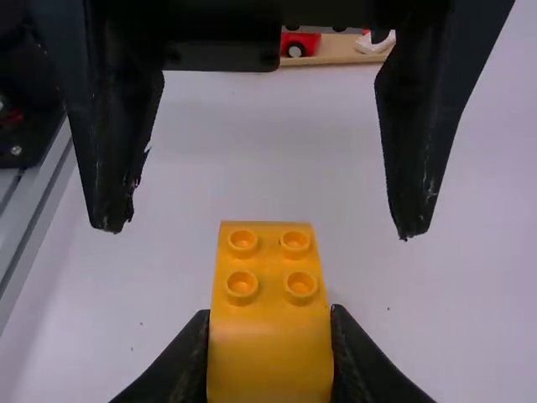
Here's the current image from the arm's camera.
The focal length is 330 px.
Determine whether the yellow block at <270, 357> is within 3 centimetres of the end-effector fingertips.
Yes.
